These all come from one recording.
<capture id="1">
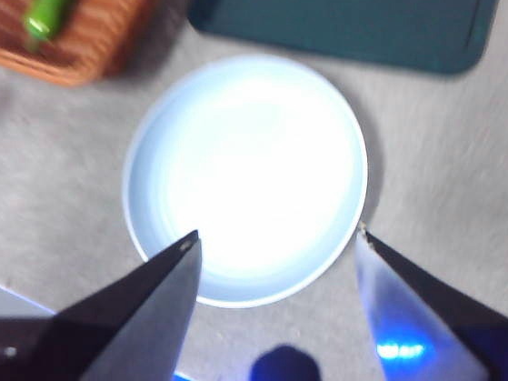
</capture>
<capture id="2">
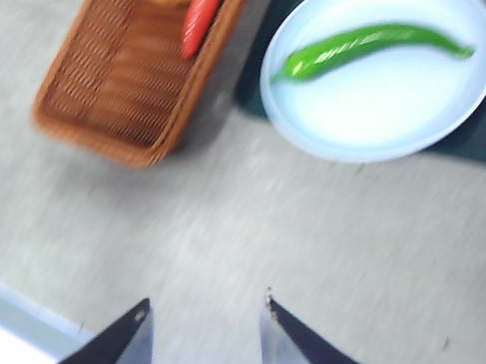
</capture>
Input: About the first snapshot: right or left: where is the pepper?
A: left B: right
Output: A
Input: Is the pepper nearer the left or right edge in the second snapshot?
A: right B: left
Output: A
